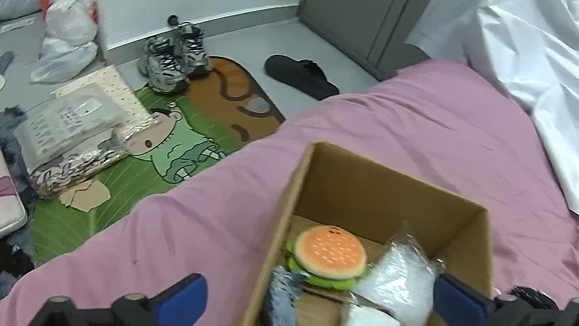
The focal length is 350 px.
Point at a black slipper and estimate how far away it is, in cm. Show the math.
Position in the image: (305, 76)
Edge pixels: (296, 89), (310, 60)
Apparent size = √((310 - 296)² + (89 - 60)²) = 32 px
True size ≈ 11.1 cm
Distance = focal length · true size / apparent size = 350 · 11.1 / 32 = 121.4 cm
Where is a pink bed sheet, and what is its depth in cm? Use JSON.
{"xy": [438, 122], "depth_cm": 46.9}
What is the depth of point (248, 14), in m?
1.294
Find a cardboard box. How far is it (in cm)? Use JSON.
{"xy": [339, 188], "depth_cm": 28.0}
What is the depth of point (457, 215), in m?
0.268
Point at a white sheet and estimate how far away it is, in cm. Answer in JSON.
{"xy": [505, 13], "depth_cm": 56.1}
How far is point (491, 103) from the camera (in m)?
0.552
